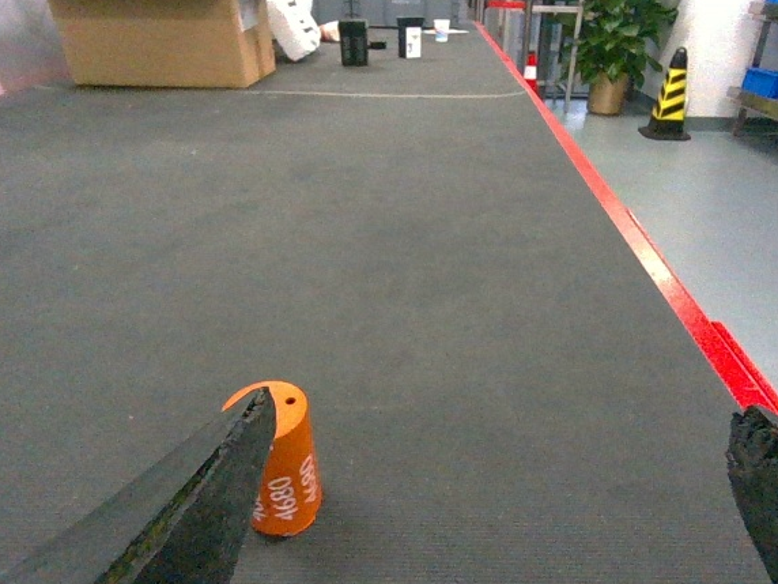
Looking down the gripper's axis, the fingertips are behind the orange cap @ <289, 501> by 11.6 centimetres.
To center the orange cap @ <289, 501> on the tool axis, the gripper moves 8.9 centimetres to the left and 18.3 centimetres down.
